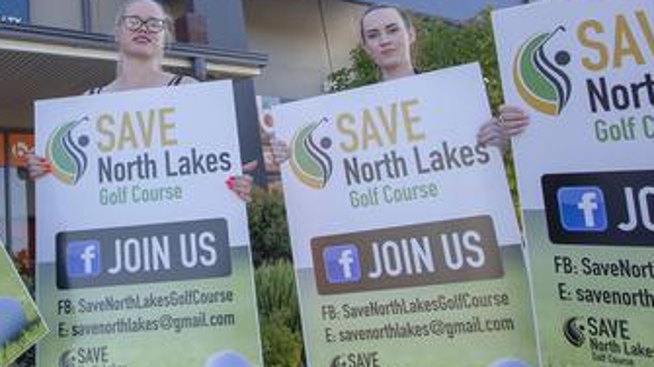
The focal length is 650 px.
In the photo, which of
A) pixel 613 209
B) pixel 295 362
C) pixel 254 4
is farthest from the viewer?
pixel 254 4

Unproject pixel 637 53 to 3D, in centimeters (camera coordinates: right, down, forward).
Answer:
(99, -42, 226)

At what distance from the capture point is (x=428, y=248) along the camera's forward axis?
2559 mm

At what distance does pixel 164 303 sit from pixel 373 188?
0.94 meters

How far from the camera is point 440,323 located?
2.50 meters

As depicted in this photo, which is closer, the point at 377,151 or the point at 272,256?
the point at 377,151

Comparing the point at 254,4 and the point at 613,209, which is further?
the point at 254,4

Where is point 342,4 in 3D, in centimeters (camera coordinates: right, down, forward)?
(32, -412, 1505)

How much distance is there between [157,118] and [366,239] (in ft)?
3.18

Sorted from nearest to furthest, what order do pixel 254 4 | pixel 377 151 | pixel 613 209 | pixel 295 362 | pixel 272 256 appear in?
pixel 613 209 < pixel 377 151 < pixel 295 362 < pixel 272 256 < pixel 254 4

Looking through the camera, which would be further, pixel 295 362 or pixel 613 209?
pixel 295 362

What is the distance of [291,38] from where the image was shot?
47.0 feet

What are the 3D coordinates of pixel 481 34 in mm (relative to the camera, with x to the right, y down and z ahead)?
(2532, -2510, 11309)

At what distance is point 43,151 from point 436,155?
5.11 ft

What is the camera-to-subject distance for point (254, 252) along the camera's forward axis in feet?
27.6

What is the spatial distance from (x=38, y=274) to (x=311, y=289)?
1076 millimetres

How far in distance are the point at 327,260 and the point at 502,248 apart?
0.66m

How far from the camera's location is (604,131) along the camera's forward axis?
227 cm

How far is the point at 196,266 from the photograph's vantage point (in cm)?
247

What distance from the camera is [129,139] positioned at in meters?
2.54

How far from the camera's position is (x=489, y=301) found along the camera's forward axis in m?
2.48

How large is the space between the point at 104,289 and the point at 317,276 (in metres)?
0.84

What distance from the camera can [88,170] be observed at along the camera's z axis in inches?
97.5
